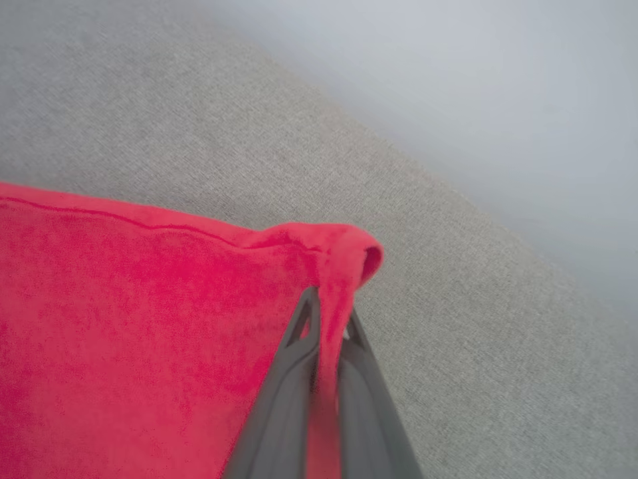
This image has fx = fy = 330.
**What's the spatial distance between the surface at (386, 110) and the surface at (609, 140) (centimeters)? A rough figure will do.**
It's about 20 centimeters.

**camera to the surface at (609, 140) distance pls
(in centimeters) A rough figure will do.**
The camera is 27 centimeters from the surface at (609, 140).

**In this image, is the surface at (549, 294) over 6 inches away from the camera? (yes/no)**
yes

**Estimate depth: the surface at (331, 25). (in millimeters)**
324 millimeters, roughly.

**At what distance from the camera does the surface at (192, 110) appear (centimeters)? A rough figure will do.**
It's about 26 centimeters away.

